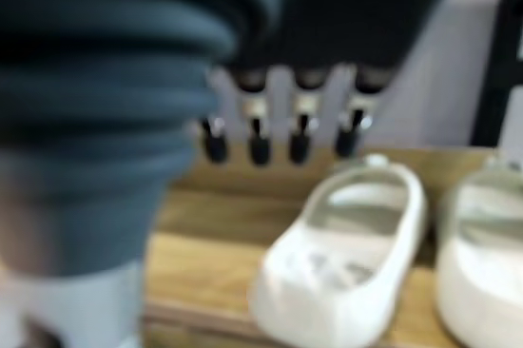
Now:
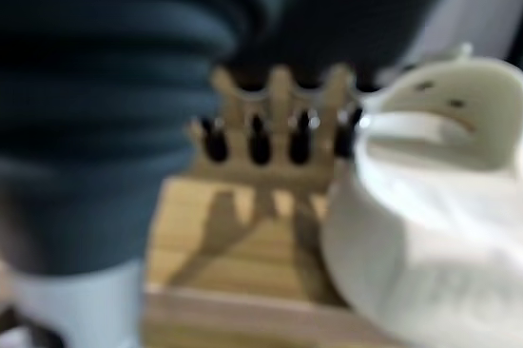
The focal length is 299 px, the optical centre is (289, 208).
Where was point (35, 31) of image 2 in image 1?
on the gripper
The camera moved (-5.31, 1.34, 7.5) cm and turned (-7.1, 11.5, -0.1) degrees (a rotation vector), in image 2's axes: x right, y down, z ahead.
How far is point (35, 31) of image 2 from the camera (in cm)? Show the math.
In image 1: it moves with the camera, so can't triangulate
Depth by eye ≈ 4.2 cm
